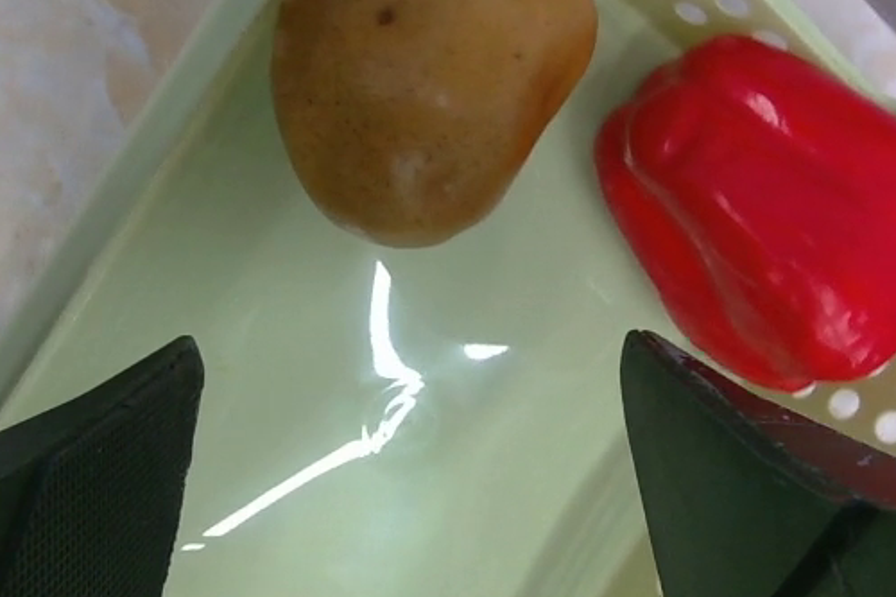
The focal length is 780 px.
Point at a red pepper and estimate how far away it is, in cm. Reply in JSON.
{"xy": [796, 207], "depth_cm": 17.6}
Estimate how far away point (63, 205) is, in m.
0.186
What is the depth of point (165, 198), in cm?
19.2
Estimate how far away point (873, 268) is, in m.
0.176
